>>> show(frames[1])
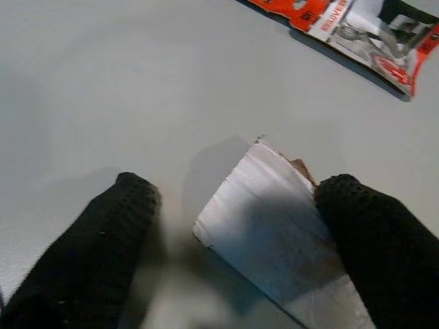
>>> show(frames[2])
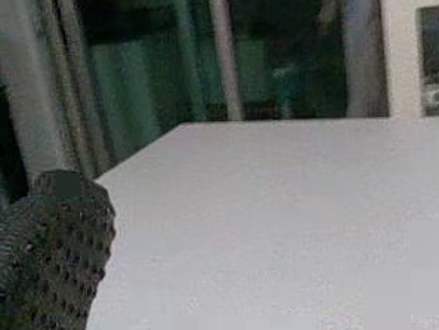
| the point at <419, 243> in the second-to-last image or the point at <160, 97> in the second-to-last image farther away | the point at <160, 97> in the second-to-last image |
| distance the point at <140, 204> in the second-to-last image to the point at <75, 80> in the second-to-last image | 6.7 centimetres |
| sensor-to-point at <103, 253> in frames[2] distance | 9.9 centimetres |
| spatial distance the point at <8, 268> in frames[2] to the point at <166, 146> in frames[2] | 74.0 centimetres |
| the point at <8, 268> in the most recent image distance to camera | 7.1 centimetres |
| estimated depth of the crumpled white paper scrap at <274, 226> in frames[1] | 9.3 centimetres |
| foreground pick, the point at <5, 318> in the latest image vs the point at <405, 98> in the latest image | the point at <5, 318> in the latest image |
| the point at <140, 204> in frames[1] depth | 8.5 centimetres |
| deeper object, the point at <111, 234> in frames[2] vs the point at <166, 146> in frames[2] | the point at <166, 146> in frames[2] |
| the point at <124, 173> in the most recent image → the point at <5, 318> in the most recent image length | 67.2 centimetres |
